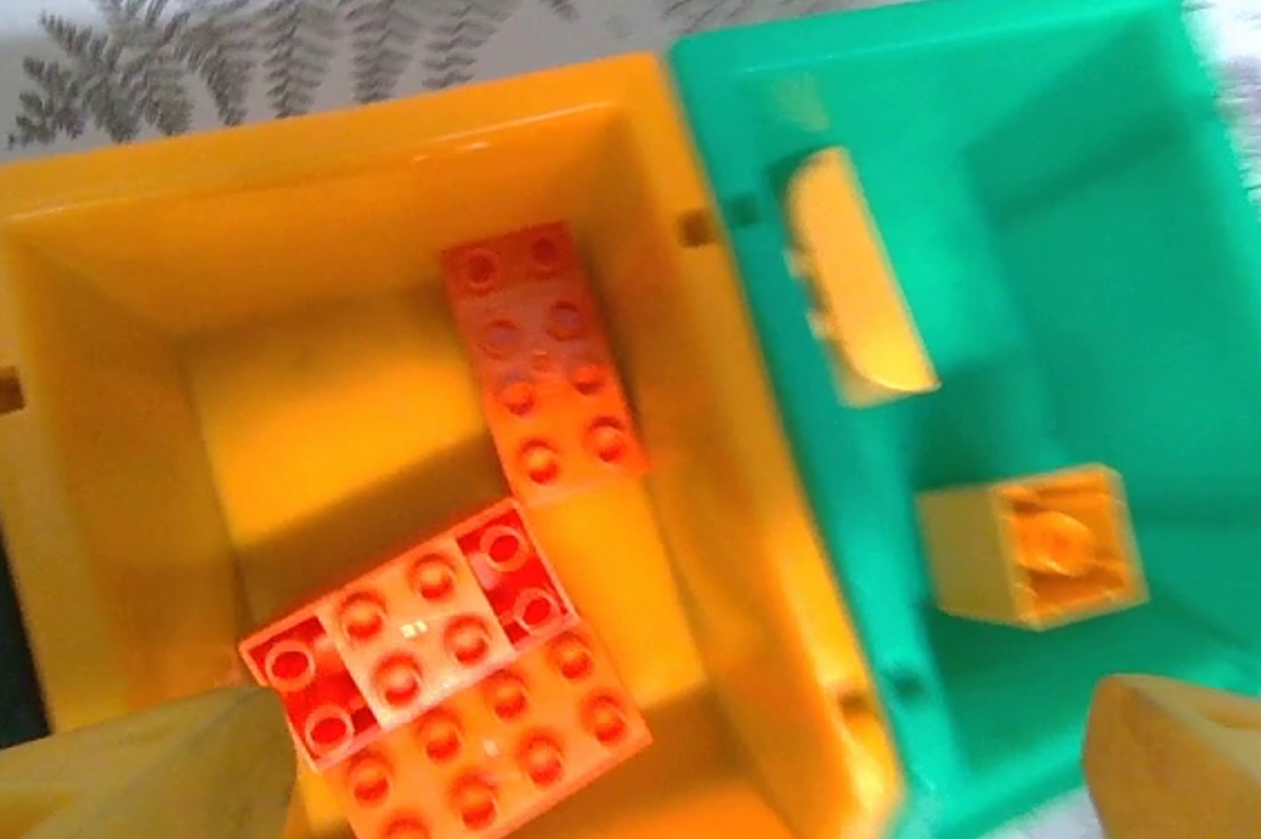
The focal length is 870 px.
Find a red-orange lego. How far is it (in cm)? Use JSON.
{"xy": [367, 657], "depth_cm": 18.1}
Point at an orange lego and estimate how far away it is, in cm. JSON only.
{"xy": [521, 300], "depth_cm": 20.1}
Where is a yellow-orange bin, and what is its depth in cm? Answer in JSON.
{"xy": [224, 407], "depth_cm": 20.3}
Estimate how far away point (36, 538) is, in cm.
12.6
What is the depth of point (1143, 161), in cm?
19.8
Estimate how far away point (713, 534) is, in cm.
17.7
